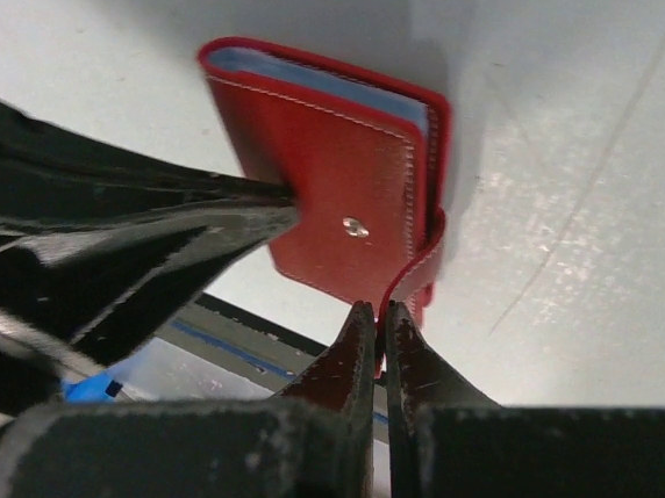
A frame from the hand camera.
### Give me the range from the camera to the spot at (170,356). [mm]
Approx. 517 millimetres.

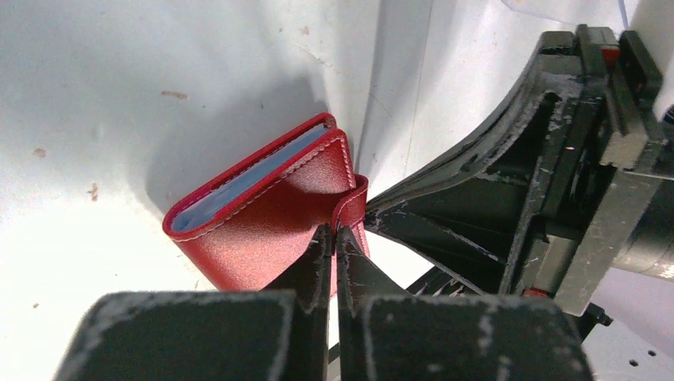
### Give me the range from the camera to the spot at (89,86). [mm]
Approx. 86 millimetres.

